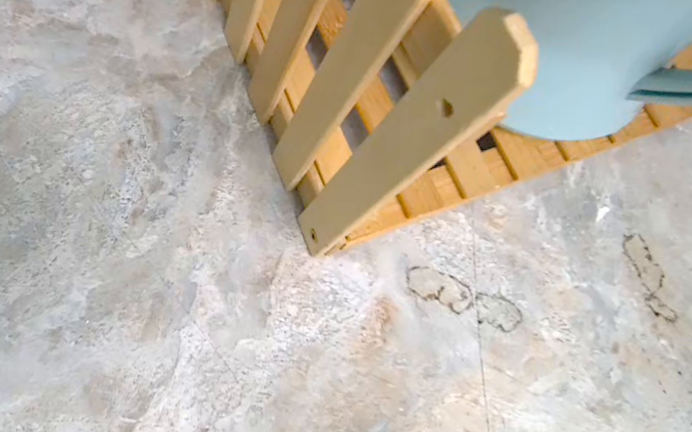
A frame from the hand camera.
Between point (398, 370) and point (127, 349), which is further from where the shot was taken?
point (398, 370)
Point (146, 271) vs point (533, 315), which is nearer the lens?
point (146, 271)
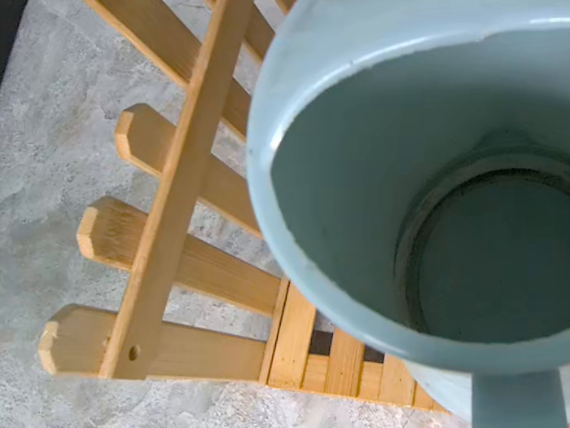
Between point (16, 156) and point (196, 373), which is further from where the shot was taken?
point (16, 156)
Point (316, 389) vs point (344, 35), which is nearer the lens?
point (344, 35)
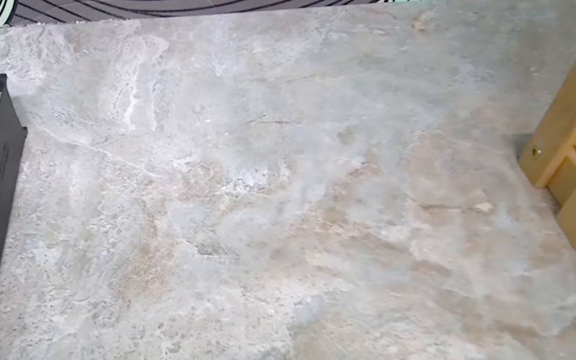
Between point (48, 101) and point (562, 158), which is further from where the shot was taken?
point (48, 101)
Point (521, 94) vs point (107, 338), which is nearer the lens?
point (107, 338)
